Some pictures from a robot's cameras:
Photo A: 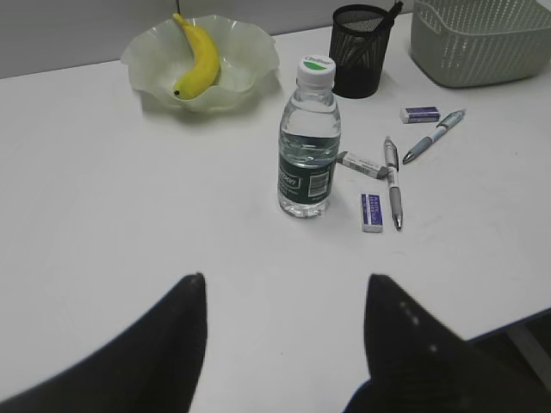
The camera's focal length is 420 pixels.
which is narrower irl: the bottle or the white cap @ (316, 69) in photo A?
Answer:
The white cap.
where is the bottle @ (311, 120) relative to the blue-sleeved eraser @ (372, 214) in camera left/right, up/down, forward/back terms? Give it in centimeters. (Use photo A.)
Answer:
7.1 centimetres to the left; 8.6 centimetres up; 7.9 centimetres back.
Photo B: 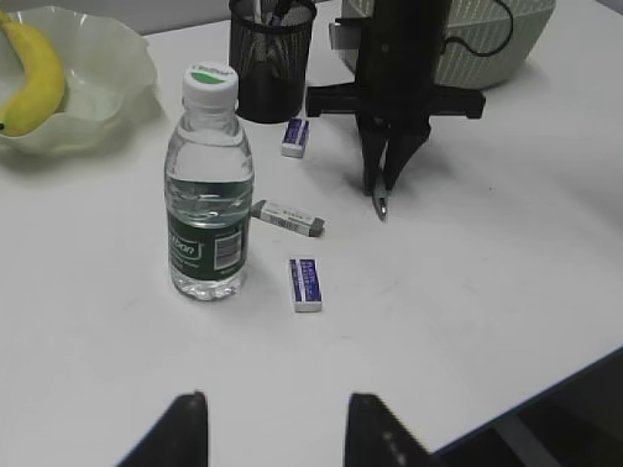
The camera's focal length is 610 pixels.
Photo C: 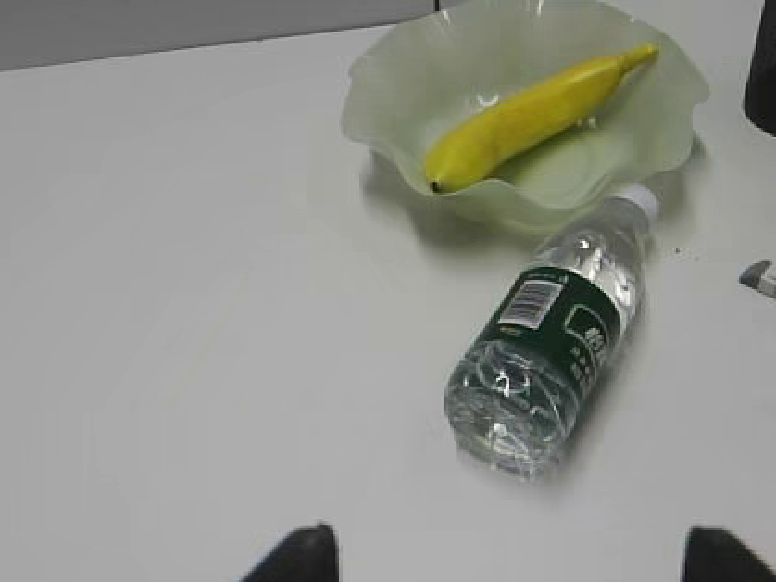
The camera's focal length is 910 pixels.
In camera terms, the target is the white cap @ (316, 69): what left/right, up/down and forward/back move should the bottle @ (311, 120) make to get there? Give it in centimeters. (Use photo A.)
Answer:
0.2 centimetres to the right; 3.8 centimetres up; 2.3 centimetres back.
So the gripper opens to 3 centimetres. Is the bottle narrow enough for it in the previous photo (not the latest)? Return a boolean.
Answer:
False
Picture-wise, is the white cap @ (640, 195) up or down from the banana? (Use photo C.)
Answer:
Down.
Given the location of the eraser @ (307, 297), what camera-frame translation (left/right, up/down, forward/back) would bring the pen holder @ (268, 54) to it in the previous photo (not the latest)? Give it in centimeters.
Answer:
2.7 centimetres to the right; 21.6 centimetres down; 10.8 centimetres back.
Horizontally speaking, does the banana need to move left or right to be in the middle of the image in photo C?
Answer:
Left.
